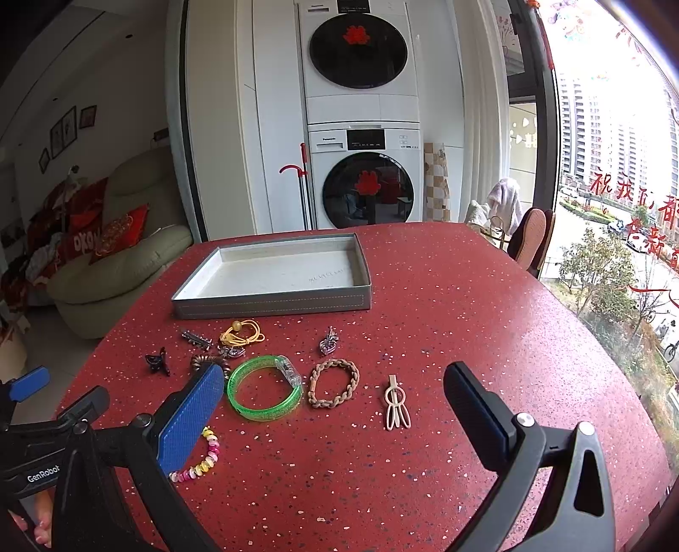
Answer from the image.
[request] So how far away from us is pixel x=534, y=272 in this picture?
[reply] Looks like 79.6 centimeters.
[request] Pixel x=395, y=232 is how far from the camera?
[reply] Somewhere near 60.4 centimeters.
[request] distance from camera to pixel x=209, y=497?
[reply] Roughly 14.0 centimeters from the viewpoint.
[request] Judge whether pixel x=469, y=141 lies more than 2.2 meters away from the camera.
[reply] No.
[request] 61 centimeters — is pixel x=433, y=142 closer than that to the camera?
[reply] No.
